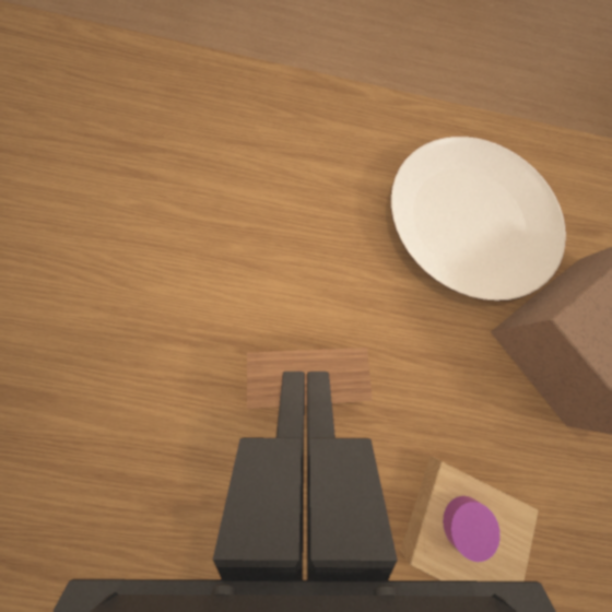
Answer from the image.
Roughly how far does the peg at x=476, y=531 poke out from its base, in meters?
0.009 m
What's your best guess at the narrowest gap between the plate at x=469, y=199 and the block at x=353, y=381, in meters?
0.077 m
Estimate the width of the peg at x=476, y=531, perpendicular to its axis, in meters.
0.030 m
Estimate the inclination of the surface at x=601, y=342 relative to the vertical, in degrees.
90°
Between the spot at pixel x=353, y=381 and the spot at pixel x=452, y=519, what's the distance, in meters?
0.096 m
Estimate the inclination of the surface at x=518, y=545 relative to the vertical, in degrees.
90°
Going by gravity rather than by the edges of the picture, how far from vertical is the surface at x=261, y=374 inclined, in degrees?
90°
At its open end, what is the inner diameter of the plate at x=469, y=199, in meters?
0.145 m
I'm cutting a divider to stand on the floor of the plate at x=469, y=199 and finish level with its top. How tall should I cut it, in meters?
0.012 m
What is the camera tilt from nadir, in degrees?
15°
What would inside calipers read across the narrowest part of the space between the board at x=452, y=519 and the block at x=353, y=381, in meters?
0.060 m
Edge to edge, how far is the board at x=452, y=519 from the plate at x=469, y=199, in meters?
0.116 m
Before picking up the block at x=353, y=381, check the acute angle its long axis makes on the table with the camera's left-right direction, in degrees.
3°
